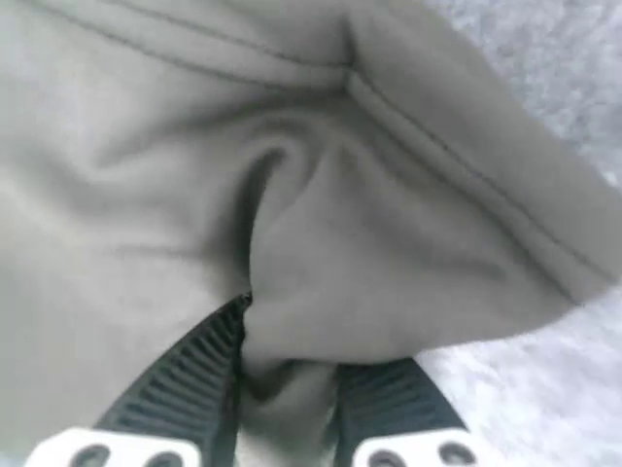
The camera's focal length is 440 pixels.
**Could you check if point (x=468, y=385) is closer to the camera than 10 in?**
Yep

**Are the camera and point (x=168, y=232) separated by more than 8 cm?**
Yep

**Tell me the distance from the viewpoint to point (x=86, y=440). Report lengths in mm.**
73 mm

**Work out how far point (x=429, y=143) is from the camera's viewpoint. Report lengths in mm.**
107 mm

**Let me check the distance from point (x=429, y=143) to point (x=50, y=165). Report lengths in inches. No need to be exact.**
4 in

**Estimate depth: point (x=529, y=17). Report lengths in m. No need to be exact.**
0.10 m

